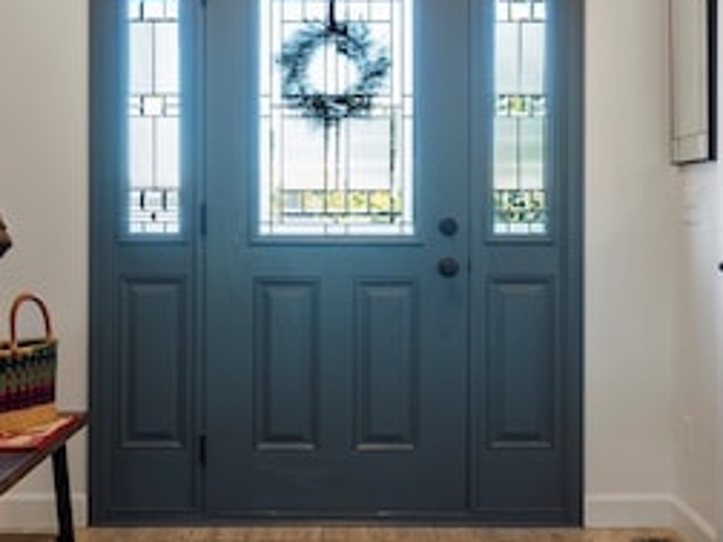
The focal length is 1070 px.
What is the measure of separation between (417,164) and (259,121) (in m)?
0.59

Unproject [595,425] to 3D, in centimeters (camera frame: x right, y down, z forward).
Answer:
(85, 55, 395)

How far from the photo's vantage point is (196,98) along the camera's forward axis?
382 cm

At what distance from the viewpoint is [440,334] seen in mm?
3914

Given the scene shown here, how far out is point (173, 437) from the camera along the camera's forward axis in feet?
12.9

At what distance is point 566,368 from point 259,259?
1.18 metres

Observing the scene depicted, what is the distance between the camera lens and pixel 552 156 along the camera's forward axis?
12.7 feet

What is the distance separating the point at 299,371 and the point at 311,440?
25 centimetres

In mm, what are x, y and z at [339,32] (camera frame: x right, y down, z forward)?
(-79, -867, 3823)

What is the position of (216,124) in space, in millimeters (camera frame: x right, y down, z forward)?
(-525, -532, 3829)

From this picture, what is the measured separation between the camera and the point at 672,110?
3.80 metres

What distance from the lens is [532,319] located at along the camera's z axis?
3931mm

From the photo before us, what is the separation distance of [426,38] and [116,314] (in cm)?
150

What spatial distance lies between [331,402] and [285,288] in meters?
0.45

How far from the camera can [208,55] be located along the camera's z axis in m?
3.81

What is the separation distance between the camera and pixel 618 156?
3.88 m

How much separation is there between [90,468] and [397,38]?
1.91m

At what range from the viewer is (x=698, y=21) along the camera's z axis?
11.3 feet
